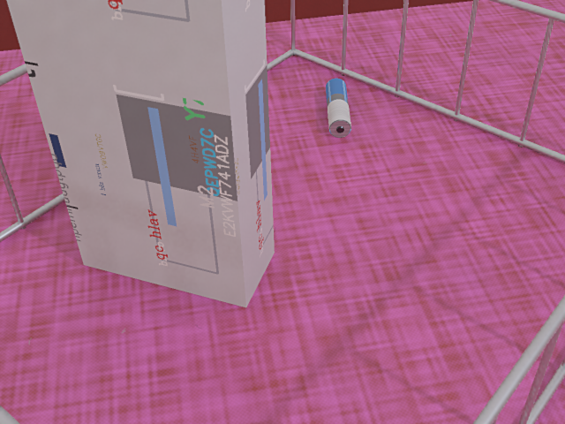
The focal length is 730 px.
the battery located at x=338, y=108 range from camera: 47cm
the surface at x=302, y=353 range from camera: 35cm
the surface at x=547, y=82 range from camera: 52cm
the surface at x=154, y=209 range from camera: 34cm
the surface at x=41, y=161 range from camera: 46cm
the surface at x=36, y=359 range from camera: 35cm
